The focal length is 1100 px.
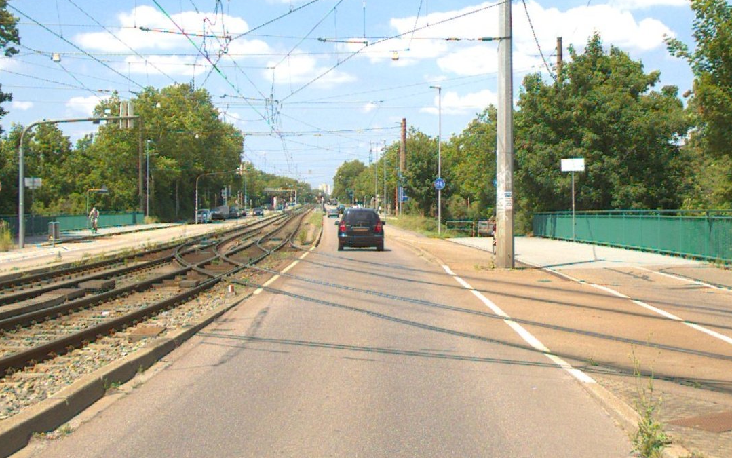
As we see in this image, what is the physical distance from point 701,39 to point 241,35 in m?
11.1

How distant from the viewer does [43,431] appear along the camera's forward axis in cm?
741

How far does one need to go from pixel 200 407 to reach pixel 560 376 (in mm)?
3568

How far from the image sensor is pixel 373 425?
311 inches

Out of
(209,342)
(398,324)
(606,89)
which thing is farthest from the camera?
(606,89)

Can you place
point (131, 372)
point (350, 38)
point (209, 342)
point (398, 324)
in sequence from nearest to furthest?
point (131, 372) → point (209, 342) → point (398, 324) → point (350, 38)

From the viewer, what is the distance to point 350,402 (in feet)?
28.9

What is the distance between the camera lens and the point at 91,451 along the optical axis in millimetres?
6998

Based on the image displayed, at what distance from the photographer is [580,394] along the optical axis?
915 centimetres

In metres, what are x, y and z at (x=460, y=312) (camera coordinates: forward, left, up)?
(16.50, -1.43, -1.20)

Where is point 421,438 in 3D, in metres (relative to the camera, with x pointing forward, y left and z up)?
(7.41, -0.38, -1.35)

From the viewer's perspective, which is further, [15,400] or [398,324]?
[398,324]

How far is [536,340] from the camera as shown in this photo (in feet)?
43.1

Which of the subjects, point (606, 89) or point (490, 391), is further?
point (606, 89)

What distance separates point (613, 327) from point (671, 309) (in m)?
2.67

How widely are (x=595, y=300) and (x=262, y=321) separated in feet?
20.2

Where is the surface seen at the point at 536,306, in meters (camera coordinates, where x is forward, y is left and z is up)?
(17.19, -2.69, -1.17)

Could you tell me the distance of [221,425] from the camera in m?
7.75

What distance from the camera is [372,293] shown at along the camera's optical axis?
65.9 feet

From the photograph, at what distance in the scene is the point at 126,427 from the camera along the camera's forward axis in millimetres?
7777

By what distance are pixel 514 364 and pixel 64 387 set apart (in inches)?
179

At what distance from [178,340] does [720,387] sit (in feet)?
19.3

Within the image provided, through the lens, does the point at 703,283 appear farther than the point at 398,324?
Yes
